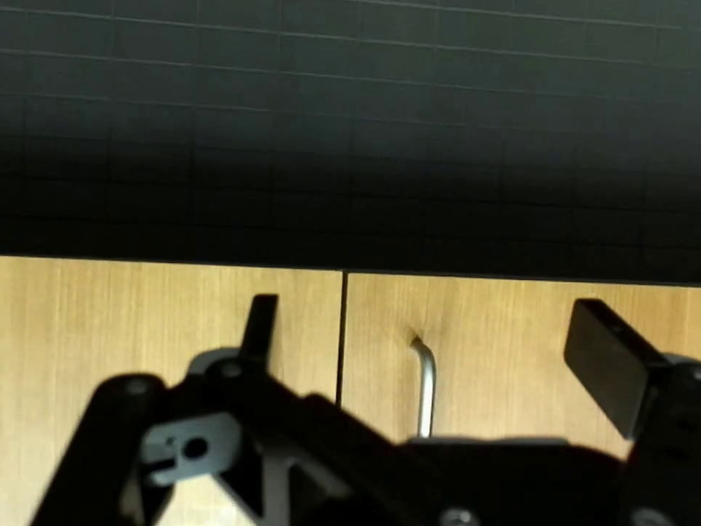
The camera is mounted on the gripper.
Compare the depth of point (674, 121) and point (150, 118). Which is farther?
Point (674, 121).
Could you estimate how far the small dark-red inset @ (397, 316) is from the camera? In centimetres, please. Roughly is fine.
Not visible.
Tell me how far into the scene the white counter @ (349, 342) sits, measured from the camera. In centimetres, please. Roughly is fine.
White counter not visible.
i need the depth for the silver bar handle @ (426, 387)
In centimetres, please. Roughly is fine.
Approximately 36 cm.
